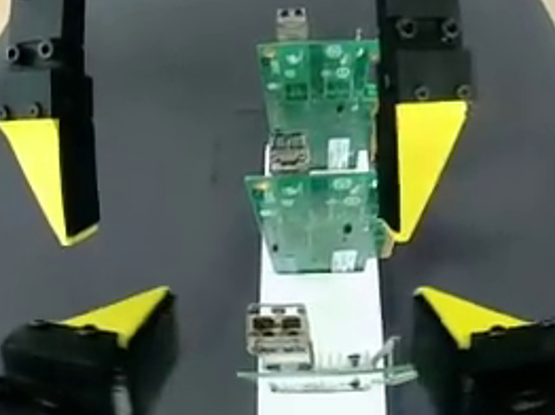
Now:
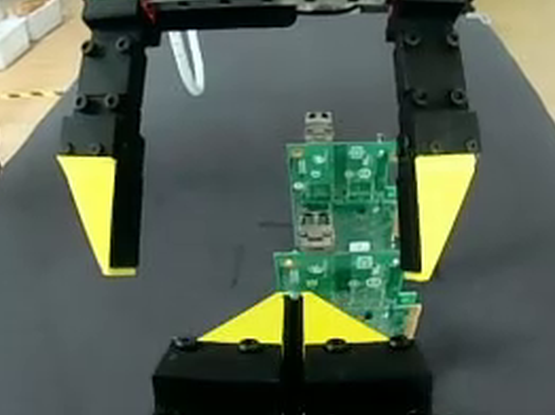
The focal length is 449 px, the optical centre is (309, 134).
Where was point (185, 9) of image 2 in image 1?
out of view
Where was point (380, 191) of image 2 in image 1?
[359, 90]
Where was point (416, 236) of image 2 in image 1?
[395, 196]
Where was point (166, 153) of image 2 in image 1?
[135, 45]
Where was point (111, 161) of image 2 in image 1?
[52, 122]
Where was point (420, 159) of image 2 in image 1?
[403, 107]
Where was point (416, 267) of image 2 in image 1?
[395, 227]
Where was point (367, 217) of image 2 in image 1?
[346, 114]
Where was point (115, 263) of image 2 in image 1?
[72, 231]
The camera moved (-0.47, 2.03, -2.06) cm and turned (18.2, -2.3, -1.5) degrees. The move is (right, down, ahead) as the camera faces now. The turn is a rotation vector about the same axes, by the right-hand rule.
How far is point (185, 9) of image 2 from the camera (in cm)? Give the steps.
Same point in image 1: out of view, so can't triangulate
Estimated depth ≈ 15.6 cm
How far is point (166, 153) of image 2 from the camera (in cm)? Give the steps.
Same point in image 1: (135, 45)
Lens distortion: too large to triangulate
Estimated depth ≈ 48.2 cm
